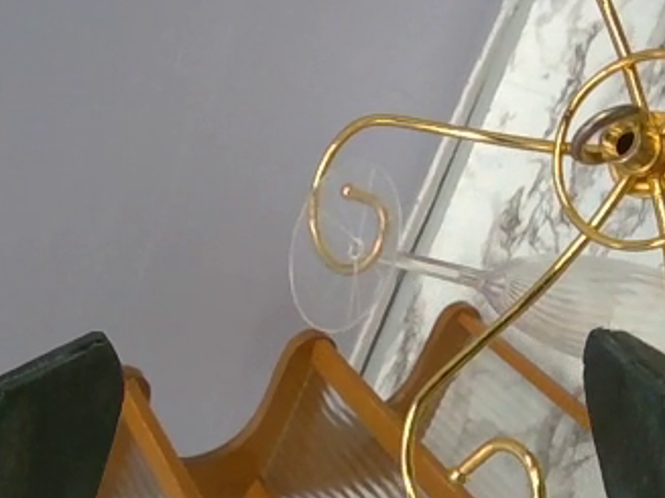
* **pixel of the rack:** column 627, row 137
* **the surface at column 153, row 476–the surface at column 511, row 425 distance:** 29cm.
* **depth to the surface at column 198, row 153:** 62cm.
